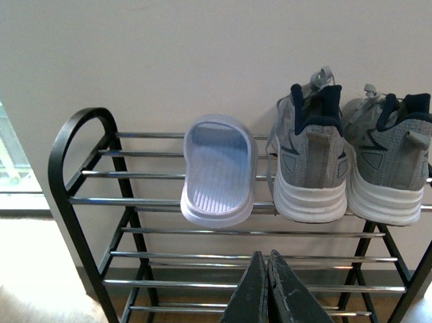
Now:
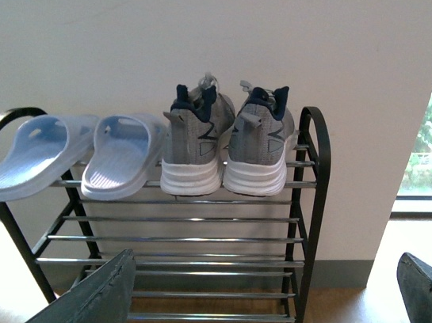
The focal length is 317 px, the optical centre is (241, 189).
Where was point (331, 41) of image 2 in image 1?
[347, 33]
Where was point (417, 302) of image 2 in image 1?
on the gripper
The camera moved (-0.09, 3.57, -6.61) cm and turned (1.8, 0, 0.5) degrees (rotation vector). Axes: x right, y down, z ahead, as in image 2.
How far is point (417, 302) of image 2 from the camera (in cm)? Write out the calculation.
Match in image 1: it moves with the camera, so can't triangulate
Depth ~ 8.8 cm
